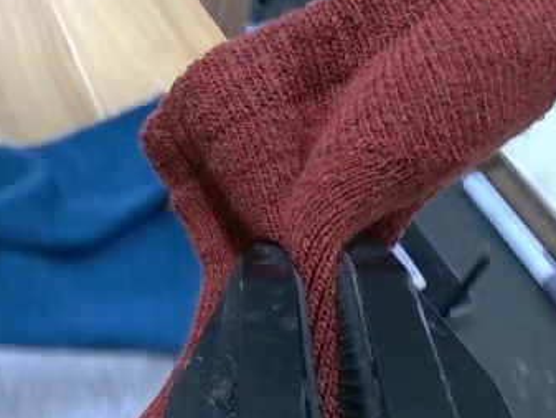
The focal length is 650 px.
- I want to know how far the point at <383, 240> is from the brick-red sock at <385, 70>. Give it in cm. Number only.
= 2.6
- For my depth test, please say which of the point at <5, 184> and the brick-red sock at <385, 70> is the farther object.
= point at <5, 184>
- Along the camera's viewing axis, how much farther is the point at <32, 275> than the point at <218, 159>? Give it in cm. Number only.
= 16.7
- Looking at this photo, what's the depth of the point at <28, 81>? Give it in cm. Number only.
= 38.7
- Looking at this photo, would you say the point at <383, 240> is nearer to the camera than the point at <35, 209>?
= Yes.
